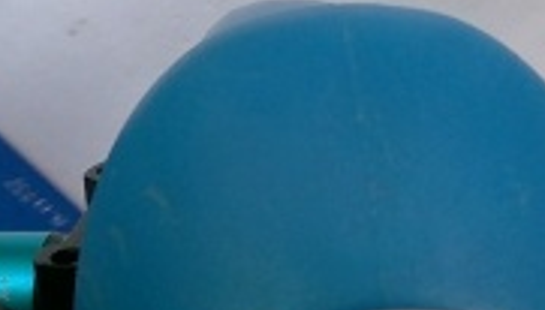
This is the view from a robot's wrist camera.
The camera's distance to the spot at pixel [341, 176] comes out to three inches.
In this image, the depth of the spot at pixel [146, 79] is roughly thirteen inches.
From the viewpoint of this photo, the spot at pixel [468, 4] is thirteen inches away.
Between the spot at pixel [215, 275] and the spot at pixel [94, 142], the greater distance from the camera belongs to the spot at pixel [94, 142].
